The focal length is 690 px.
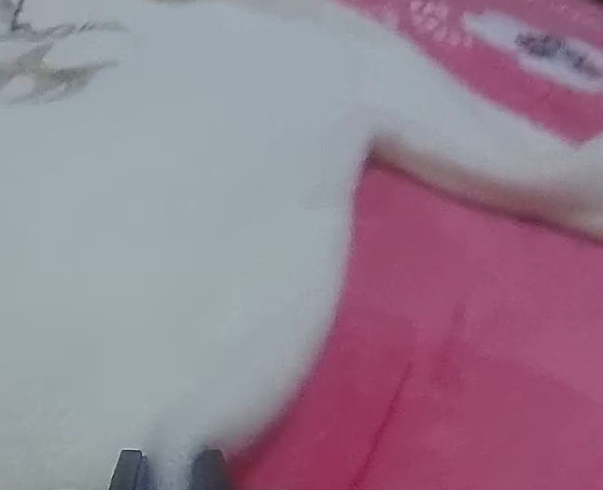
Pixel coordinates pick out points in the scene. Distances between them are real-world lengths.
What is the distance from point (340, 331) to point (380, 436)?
4.8 cm

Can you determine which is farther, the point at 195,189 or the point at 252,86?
the point at 252,86

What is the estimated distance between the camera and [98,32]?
1.438ft

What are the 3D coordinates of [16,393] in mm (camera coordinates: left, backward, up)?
(70, -158, -36)

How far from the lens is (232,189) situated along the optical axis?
0.26 metres

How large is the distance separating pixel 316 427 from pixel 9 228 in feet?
0.41

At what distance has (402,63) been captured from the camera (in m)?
0.46

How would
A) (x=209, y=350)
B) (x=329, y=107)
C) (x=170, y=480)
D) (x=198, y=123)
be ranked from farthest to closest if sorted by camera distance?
(x=329, y=107), (x=198, y=123), (x=209, y=350), (x=170, y=480)

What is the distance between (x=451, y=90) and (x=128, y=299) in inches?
12.46

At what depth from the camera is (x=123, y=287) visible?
206 mm

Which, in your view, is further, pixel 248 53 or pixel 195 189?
pixel 248 53

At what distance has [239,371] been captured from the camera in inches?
6.95

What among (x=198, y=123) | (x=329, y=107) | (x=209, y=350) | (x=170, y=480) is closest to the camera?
(x=170, y=480)

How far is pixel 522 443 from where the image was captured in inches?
8.91

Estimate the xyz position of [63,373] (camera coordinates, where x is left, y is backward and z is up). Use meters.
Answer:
(0.060, -0.167, -0.033)

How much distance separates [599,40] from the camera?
2.989ft

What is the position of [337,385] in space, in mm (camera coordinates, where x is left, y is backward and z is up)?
(-12, -225, -46)

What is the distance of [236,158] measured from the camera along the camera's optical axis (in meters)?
0.28

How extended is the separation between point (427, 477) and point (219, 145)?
0.15m

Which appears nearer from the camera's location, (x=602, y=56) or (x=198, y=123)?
(x=198, y=123)

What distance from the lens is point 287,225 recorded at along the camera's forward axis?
24.7cm

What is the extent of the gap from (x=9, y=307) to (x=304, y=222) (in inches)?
4.30

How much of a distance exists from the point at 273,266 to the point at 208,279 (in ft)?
0.09
